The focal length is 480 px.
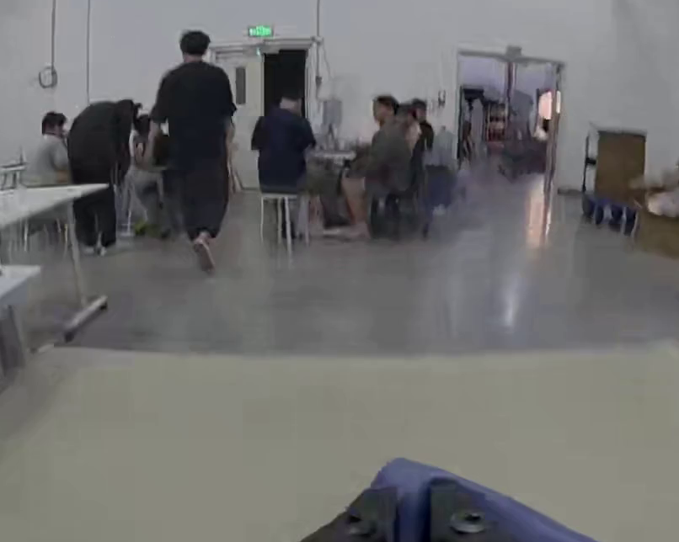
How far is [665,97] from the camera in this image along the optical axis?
623.3 centimetres

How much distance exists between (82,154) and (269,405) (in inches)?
130.49

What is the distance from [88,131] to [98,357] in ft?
9.533

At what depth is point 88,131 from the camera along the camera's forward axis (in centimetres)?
343.1

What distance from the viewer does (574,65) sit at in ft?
20.417

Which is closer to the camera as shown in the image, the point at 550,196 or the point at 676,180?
the point at 676,180

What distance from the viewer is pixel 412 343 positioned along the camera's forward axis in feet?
7.970

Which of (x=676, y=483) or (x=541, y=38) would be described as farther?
(x=541, y=38)

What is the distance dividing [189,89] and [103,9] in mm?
4880

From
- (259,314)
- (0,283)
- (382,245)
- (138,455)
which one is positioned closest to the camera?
(138,455)

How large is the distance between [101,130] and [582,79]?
21.270ft

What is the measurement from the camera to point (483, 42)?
618.2 centimetres

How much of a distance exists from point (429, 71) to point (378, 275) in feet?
13.790

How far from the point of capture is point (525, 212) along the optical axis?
5585mm

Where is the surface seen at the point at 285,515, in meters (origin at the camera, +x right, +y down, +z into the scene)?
(-0.098, 0.398, 0.721)

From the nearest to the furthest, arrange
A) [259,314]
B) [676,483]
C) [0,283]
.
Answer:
[676,483]
[0,283]
[259,314]

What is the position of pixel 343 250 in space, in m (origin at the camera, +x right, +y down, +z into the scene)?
(0.029, -0.172, 4.004)

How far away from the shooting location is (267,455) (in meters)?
0.871

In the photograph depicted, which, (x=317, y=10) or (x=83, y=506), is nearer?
(x=83, y=506)

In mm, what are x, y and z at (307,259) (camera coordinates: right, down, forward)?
(-248, -89, 3737)

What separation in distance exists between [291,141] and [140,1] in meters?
4.459

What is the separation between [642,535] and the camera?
59.3 centimetres

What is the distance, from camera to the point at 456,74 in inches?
249.74
